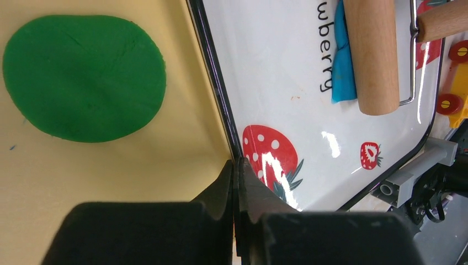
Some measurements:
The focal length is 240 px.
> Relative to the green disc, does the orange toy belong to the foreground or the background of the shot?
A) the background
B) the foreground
A
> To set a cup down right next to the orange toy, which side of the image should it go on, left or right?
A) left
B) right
B
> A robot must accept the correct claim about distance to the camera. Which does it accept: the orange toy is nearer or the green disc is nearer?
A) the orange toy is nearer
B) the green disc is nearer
B
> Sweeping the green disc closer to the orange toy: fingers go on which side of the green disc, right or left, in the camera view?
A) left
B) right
A
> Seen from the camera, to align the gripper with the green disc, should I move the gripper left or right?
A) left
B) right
A
